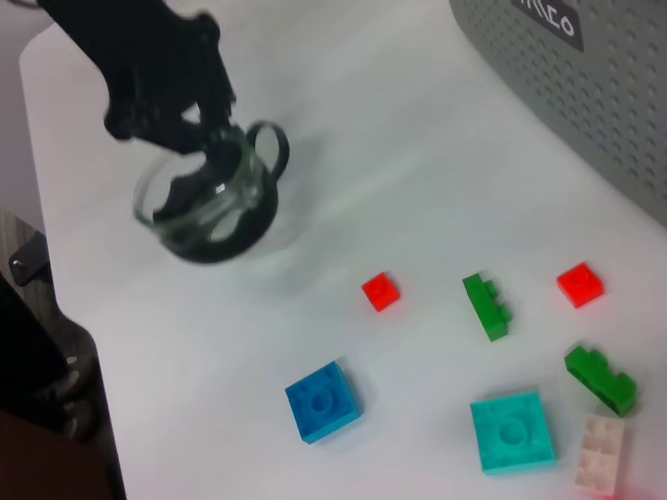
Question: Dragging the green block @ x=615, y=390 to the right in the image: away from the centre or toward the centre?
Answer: Away from the centre.

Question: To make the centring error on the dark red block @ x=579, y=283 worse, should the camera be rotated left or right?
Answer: Left.

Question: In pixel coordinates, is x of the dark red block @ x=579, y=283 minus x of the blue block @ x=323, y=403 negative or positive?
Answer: Positive.

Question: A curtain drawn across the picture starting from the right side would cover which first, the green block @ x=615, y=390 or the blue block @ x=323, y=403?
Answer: The green block.

